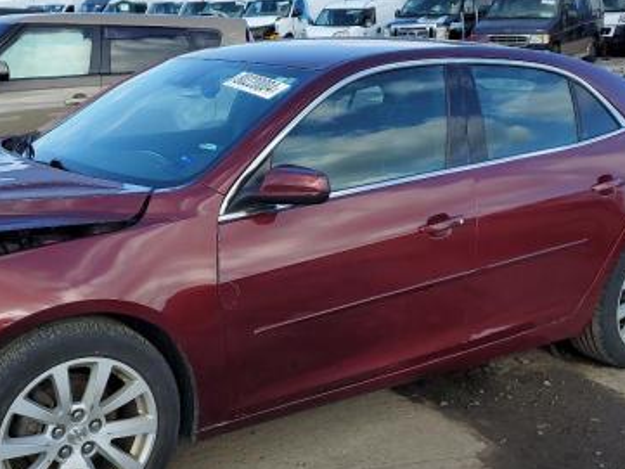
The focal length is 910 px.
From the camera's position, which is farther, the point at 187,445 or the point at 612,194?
the point at 612,194

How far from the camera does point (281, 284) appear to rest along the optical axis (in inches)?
132

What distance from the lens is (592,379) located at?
472cm

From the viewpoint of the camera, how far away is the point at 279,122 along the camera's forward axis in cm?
350

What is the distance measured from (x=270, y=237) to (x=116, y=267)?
604mm

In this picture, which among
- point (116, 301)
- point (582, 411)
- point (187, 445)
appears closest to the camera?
point (116, 301)

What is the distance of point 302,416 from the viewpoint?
13.6 feet

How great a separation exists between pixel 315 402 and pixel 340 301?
43cm

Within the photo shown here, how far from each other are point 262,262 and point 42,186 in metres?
0.86

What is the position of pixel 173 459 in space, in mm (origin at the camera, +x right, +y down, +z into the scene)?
(-575, 937, 3704)

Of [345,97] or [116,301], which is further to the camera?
[345,97]

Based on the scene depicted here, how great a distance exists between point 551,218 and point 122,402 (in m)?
2.13

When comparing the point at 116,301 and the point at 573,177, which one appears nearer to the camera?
the point at 116,301

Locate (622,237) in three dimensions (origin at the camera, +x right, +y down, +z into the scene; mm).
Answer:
(1469, 22, 4485)

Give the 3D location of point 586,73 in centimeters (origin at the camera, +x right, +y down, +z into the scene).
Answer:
(132, -78, 462)

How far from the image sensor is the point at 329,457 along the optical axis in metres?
3.77

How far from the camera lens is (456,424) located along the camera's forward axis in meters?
4.15

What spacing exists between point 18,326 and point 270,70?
1.62m

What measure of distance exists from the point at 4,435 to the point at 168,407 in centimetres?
59

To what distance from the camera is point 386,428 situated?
4078mm

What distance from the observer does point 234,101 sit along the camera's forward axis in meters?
3.76

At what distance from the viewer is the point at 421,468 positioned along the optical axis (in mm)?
3728

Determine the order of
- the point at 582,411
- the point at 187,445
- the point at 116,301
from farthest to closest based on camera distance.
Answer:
the point at 582,411, the point at 187,445, the point at 116,301
